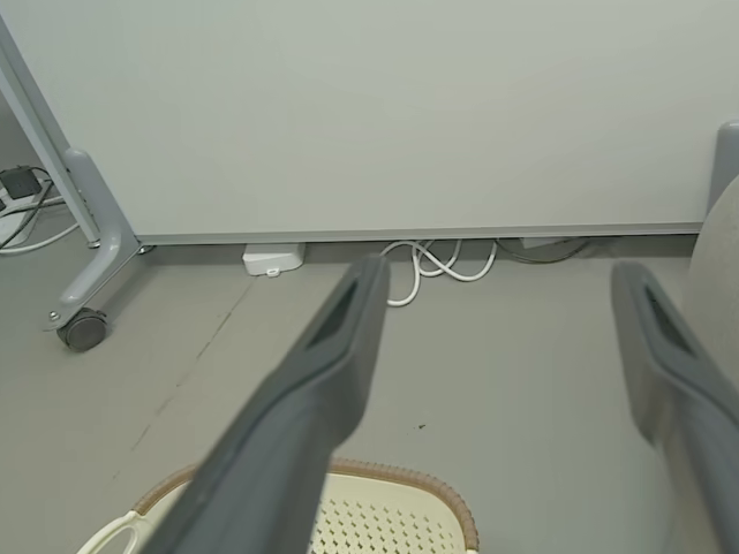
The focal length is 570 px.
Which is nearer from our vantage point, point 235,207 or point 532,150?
point 532,150

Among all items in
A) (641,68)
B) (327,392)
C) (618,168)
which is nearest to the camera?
(327,392)

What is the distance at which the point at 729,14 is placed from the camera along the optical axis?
55.2cm

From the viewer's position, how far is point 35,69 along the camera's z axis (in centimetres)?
87.4

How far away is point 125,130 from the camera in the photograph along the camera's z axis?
2.960 ft

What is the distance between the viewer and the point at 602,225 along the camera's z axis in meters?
0.780

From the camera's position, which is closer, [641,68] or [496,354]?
[641,68]

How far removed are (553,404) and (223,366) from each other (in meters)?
0.465

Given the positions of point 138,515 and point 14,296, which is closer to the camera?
point 138,515

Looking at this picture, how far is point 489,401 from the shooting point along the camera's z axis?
693mm

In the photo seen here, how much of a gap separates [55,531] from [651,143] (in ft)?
2.768

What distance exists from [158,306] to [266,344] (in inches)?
9.31

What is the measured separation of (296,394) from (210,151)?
85.6 centimetres

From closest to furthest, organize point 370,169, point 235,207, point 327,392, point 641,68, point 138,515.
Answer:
point 327,392 < point 138,515 < point 641,68 < point 370,169 < point 235,207

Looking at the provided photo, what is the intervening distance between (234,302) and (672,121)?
0.714 meters

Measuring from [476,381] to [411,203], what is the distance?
0.286 meters

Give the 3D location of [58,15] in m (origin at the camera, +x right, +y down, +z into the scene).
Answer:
(-0.397, -0.340, 0.805)

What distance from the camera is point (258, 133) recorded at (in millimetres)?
839

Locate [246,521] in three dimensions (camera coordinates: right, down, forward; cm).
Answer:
(-1.3, 2.7, 6.8)

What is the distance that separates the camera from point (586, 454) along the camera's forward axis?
0.603m

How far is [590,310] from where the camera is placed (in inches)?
30.17

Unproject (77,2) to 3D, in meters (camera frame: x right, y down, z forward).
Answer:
(-0.366, -0.350, 0.785)

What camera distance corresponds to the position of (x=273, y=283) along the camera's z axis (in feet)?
3.238
